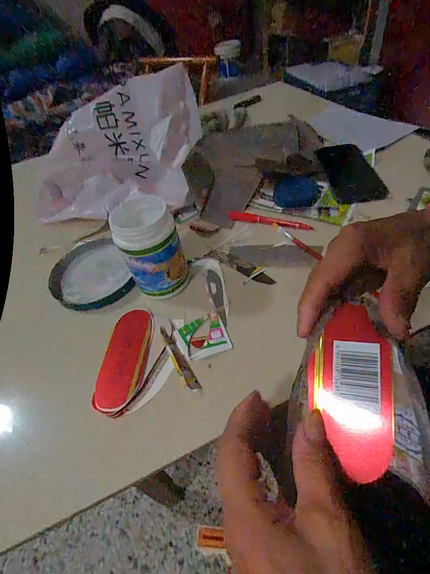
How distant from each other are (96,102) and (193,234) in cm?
32.0

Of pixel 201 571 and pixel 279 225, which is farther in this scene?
pixel 201 571

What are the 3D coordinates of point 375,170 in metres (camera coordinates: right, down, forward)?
(0.268, -0.193, 0.519)

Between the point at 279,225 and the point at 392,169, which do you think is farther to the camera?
the point at 392,169

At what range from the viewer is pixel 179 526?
0.780m

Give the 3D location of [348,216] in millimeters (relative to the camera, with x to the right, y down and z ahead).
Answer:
(198, -104, 459)

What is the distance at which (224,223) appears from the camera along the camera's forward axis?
48.6cm

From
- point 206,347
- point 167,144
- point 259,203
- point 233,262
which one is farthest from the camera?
point 167,144

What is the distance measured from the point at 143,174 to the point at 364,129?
490 millimetres

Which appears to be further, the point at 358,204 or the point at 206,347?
the point at 358,204

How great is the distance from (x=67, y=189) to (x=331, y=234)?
437 mm

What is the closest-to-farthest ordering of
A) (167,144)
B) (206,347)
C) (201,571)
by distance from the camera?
(206,347), (167,144), (201,571)

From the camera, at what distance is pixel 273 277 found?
16.05 inches

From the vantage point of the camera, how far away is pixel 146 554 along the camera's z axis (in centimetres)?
74.1

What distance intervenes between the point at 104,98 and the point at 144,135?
88 millimetres

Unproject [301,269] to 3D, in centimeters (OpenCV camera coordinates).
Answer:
(11.4, -2.3, 40.9)

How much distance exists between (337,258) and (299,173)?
34.5 centimetres

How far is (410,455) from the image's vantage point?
0.719 ft

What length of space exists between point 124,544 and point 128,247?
2.622ft

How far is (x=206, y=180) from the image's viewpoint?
21.30 inches

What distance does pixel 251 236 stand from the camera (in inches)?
17.95

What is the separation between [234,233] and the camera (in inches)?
18.39

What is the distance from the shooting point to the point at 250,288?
400 mm
